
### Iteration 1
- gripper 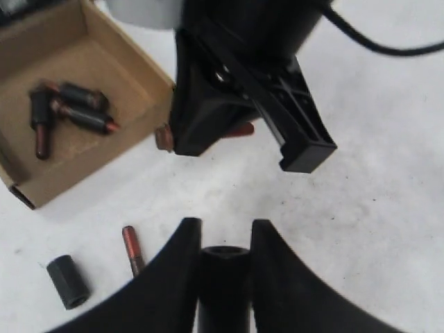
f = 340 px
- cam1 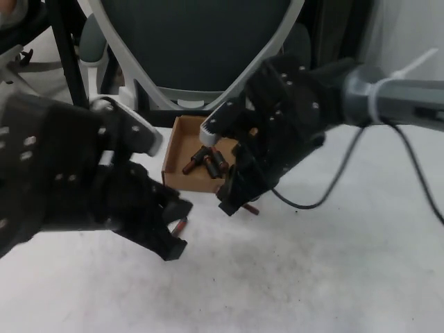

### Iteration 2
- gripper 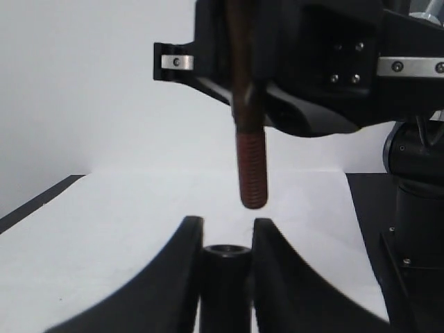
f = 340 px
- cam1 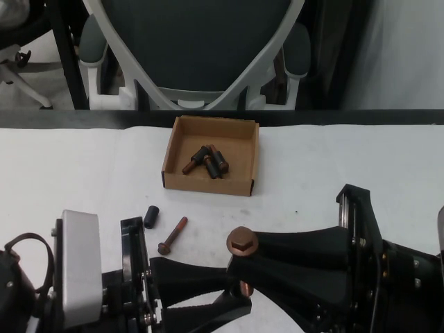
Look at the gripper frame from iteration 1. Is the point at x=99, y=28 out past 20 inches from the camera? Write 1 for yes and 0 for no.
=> 0
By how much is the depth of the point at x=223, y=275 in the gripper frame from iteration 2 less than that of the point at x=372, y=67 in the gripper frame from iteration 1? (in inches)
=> 10.8 inches
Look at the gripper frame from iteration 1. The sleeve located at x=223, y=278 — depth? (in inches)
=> 4.1 inches
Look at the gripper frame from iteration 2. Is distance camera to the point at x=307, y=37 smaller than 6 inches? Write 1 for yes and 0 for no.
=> 1
